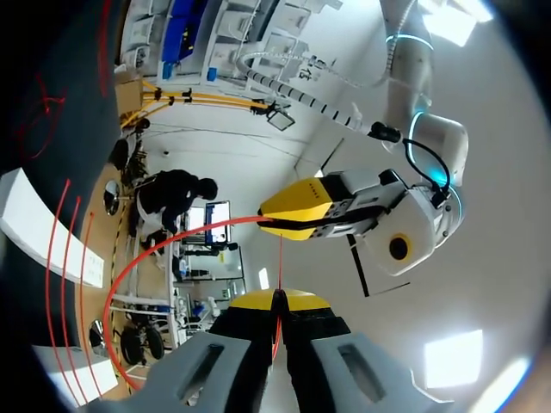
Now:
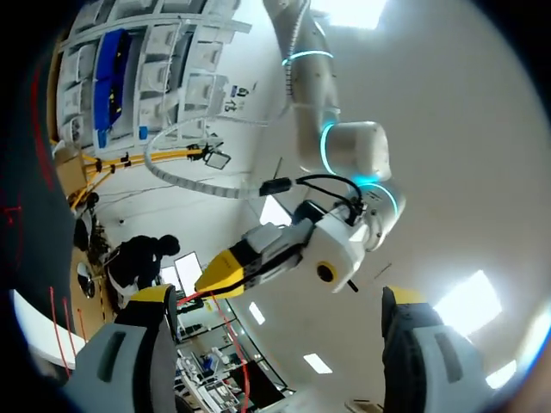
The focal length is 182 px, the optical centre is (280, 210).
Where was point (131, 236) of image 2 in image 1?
[172, 168]
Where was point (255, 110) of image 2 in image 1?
[329, 85]
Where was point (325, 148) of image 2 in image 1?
[413, 131]
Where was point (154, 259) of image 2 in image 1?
[188, 195]
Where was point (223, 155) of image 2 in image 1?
[288, 117]
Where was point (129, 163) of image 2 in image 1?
[190, 99]
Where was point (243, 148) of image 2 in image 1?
[307, 118]
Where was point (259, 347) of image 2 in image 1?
hidden
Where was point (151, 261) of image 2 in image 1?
[184, 196]
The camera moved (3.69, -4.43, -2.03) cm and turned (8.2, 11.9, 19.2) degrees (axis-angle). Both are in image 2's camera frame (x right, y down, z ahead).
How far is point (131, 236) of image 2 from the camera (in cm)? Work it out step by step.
In image 1: (172, 168)
Lens distortion: too large to triangulate
Estimated depth ≈ 218.2 cm
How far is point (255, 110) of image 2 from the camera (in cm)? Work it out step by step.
In image 1: (329, 85)
Lens distortion: too large to triangulate
Estimated depth ≈ 218.8 cm
